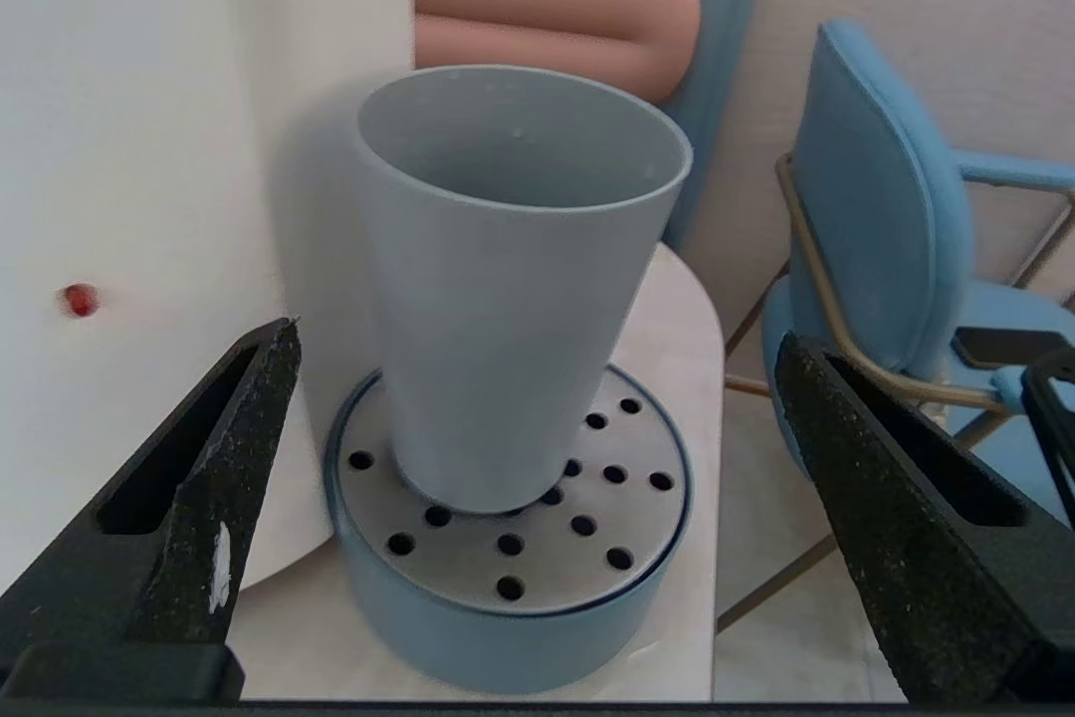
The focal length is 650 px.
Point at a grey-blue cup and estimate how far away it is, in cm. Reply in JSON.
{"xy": [525, 165], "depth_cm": 18.9}
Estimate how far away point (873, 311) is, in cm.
58.0
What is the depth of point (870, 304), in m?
0.583
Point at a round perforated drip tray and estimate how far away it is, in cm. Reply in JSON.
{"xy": [530, 561], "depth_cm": 19.5}
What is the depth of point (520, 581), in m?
0.191
